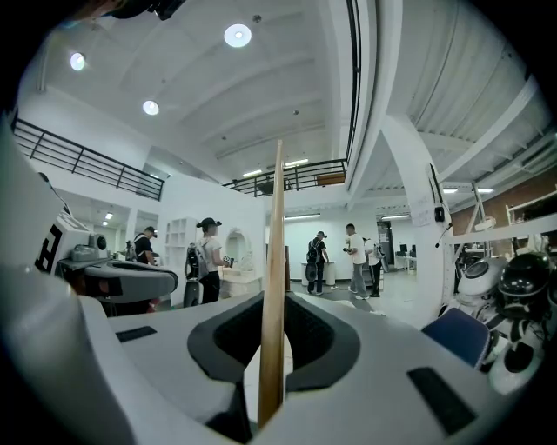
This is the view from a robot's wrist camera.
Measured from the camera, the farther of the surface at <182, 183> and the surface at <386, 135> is the surface at <182, 183>.
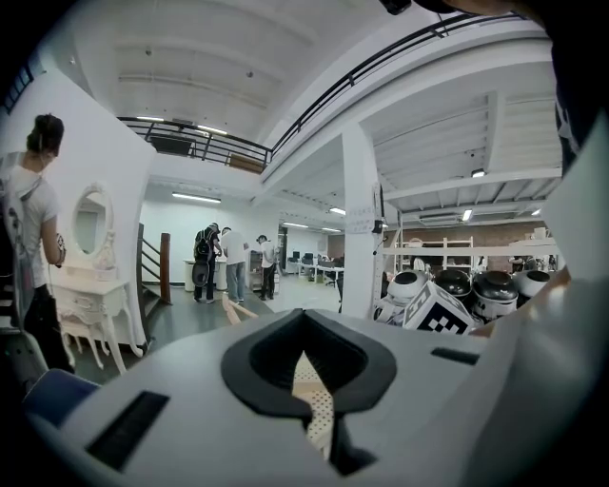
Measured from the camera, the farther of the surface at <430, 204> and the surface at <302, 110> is the surface at <302, 110>.
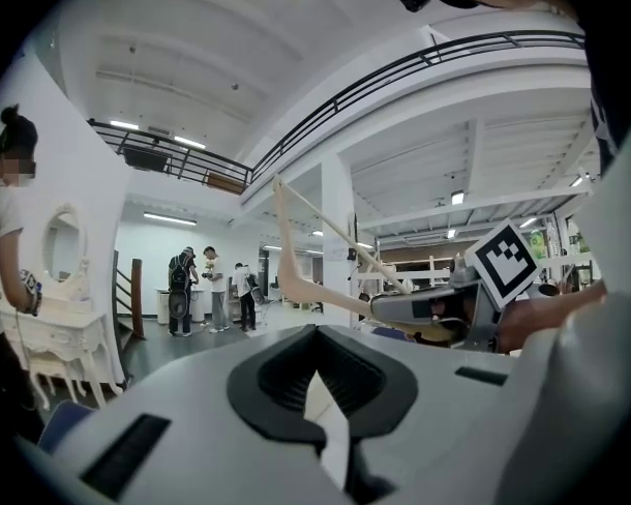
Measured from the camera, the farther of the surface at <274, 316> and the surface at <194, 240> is the surface at <274, 316>.
